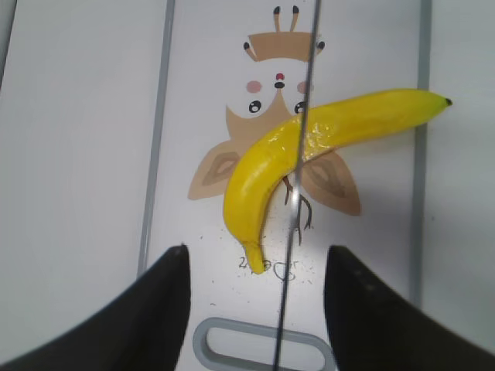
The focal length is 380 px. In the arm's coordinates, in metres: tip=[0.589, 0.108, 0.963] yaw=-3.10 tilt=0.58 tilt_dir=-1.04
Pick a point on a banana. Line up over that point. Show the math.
Banana: pixel (341, 124)
Where the gripper would land: (321, 249)
Error right in the image ≈ 0.019 m
Error up in the image ≈ 0.089 m
Image right, in the arm's axes = (cos(yaw), sin(yaw)) = (cos(-3.10), sin(-3.10)) = (-0.999, -0.042)
Image up, in the arm's axes = (-sin(yaw), cos(yaw)) = (0.042, -0.999)
Move = error right * image right + error up * image up = 0.019 * (-0.999, -0.042) + 0.089 * (0.042, -0.999) = (-0.015, -0.090) m
New position = tip + move = (0.589, 0.108) + (-0.015, -0.090) = (0.574, 0.018) m
Length of the move = sqrt((-0.015)^2 + (-0.090)^2) = 0.091 m
Lined up to begin with (within 0.02 m)? 0.091 >= 0.02, so no
